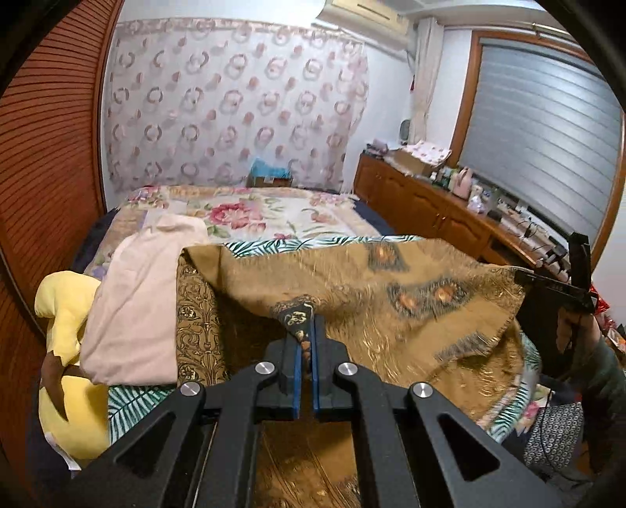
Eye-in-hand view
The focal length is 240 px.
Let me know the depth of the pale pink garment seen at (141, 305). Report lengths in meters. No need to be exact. The pale pink garment seen at (141, 305) sits 0.23 m from the camera.
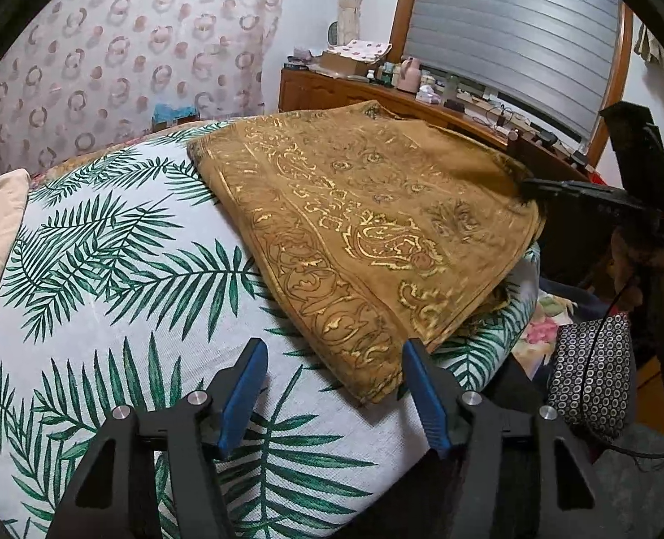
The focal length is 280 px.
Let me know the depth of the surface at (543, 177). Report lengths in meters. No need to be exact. The surface at (543, 177) sits 0.58 m from the camera.
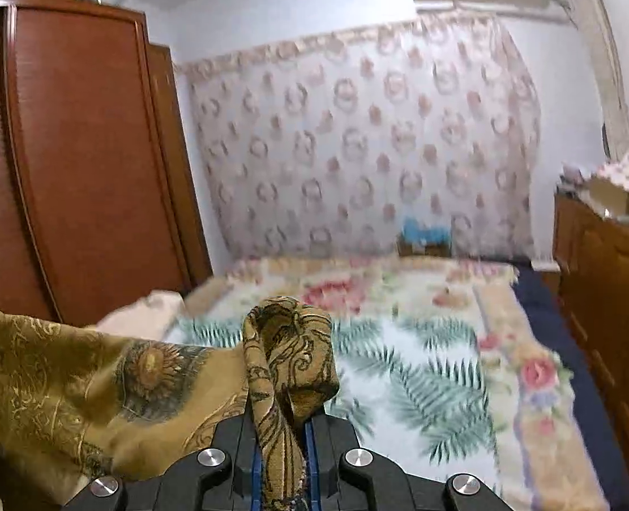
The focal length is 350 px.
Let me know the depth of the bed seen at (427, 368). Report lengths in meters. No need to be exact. The bed seen at (427, 368) sits 0.45 m from the camera.
